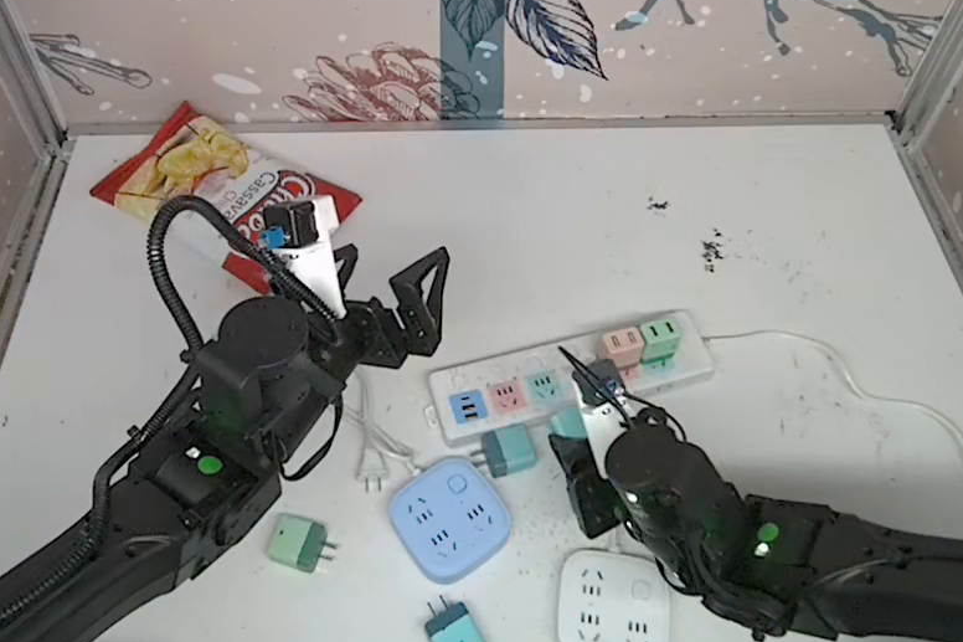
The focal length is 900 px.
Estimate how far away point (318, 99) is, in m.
1.257
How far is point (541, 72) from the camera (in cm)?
122.4
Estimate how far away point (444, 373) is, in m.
0.965
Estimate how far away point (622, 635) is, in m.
0.792
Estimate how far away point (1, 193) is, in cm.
119.0
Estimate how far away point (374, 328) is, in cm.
66.9
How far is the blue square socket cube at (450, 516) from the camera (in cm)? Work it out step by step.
Actual size: about 10.5 cm
Edge pixels: (402, 543), (499, 490)
Apparent size = sqrt((499 - 402)^2 + (543 - 490)^2) = 111 px
Distance = focal length * actual size / apparent size = 900 * 10.5 / 111 = 85.1 cm
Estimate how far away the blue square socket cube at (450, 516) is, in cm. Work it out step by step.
Actual size: about 11.0 cm
Edge pixels: (422, 464), (479, 568)
Apparent size = sqrt((479 - 422)^2 + (568 - 464)^2) = 119 px
Distance = focal length * actual size / apparent size = 900 * 11.0 / 119 = 83.2 cm
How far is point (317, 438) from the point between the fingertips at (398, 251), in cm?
17.7
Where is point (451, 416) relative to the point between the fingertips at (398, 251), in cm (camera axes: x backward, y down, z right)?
-16.6, 17.9, 4.7
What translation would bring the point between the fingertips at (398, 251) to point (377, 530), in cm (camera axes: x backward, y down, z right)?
-12.1, 28.0, -2.5
